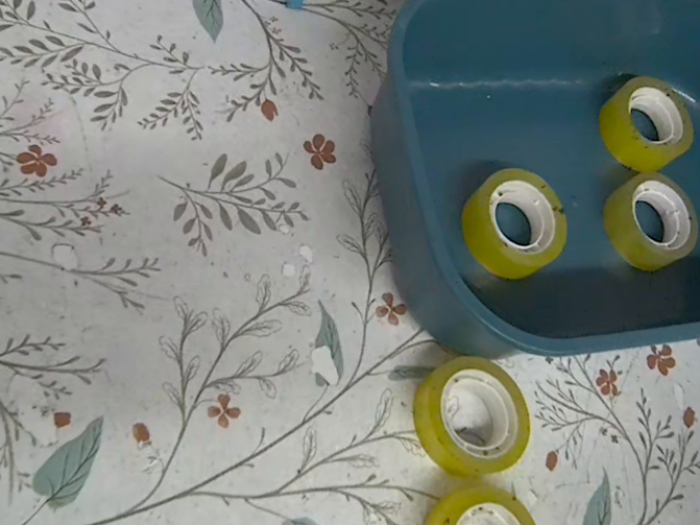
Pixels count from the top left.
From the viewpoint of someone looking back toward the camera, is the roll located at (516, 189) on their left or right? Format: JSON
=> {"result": "left"}
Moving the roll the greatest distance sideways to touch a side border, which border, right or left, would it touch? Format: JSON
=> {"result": "left"}
